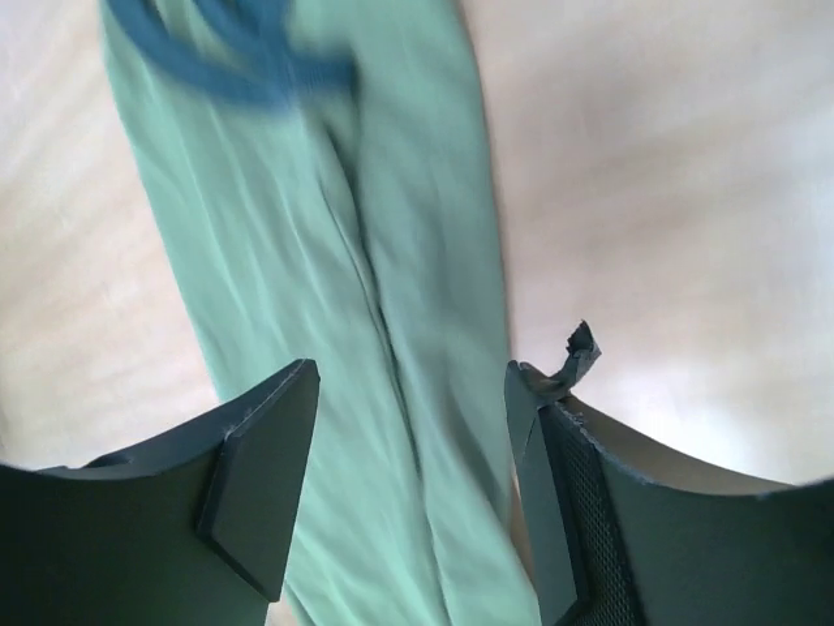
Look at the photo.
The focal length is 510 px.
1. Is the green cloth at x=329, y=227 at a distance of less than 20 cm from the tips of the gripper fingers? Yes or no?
Yes.
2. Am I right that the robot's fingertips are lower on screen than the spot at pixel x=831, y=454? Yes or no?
No.
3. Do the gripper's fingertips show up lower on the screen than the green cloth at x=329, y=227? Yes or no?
Yes.
